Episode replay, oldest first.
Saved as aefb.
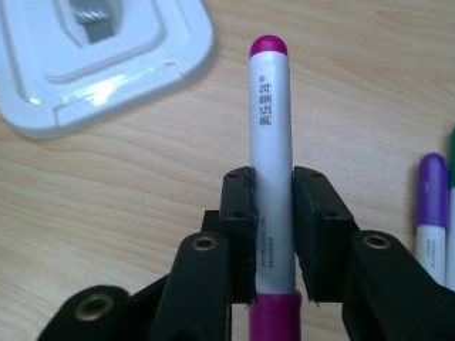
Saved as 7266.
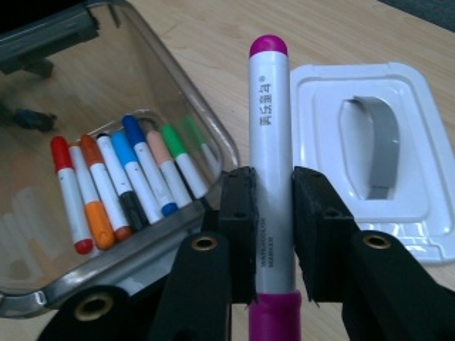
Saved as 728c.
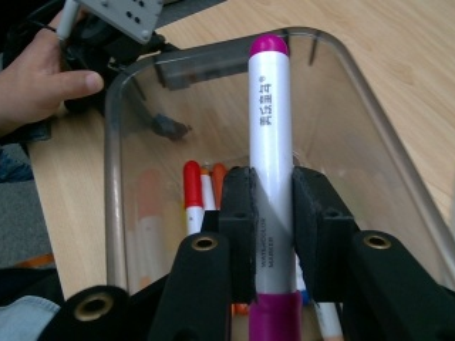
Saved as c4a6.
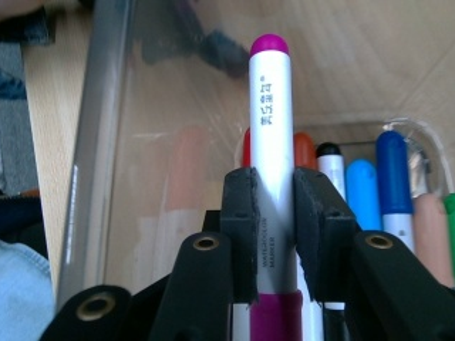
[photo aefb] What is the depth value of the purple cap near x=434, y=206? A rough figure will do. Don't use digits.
One hundred sixty-eight millimetres.
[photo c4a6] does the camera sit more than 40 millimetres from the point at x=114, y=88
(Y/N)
Y.
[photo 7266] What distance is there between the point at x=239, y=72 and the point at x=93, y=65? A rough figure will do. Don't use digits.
One hundred seventy millimetres.
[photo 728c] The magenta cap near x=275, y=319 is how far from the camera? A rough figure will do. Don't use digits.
Ninety millimetres.
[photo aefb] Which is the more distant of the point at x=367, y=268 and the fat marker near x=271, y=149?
The fat marker near x=271, y=149.
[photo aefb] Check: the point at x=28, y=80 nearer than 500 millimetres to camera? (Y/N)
Y.
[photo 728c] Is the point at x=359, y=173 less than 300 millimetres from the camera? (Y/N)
Y.
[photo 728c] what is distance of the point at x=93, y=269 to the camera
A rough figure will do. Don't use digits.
Two hundred eighty-five millimetres.
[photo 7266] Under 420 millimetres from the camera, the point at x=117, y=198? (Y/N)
Y.
